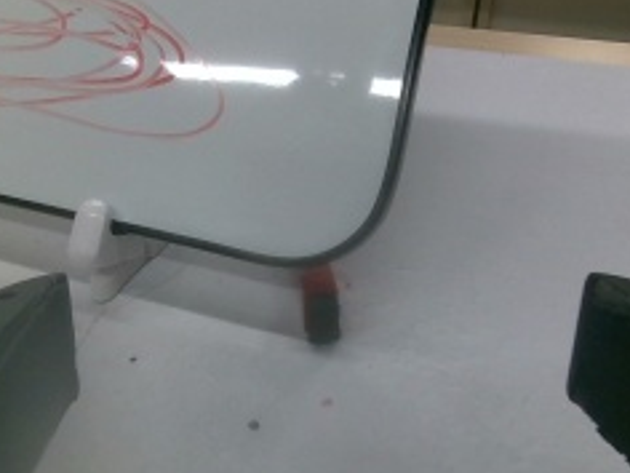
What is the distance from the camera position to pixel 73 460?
6.09 inches

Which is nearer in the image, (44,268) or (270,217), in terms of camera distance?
(270,217)

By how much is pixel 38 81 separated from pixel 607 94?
28.0 cm

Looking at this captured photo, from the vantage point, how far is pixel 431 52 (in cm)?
37.1

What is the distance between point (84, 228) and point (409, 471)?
0.407 feet

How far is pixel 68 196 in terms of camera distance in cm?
19.4

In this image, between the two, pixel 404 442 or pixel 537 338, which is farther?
pixel 537 338

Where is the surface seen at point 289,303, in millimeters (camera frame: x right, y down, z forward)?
(-9, 23, 199)

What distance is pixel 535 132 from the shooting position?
11.58 inches

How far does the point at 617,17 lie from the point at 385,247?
1390mm

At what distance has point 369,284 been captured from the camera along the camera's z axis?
0.687ft

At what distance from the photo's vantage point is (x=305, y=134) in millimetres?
175

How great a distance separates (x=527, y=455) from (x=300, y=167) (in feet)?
0.335

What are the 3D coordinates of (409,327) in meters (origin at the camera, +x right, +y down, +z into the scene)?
(0.031, 0.030, 0.194)

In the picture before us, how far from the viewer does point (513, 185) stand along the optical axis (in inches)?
10.27

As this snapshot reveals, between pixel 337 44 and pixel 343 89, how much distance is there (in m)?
0.014

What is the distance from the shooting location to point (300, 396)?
17.2cm

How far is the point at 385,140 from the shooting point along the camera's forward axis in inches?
6.68

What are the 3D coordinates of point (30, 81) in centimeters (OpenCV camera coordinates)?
(-10.1, -5.5, 20.1)

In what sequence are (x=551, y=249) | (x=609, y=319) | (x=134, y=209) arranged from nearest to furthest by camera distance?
1. (x=609, y=319)
2. (x=134, y=209)
3. (x=551, y=249)

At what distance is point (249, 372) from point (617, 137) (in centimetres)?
21.8

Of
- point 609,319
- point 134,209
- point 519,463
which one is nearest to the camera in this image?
point 609,319

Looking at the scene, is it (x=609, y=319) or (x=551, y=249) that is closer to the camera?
(x=609, y=319)
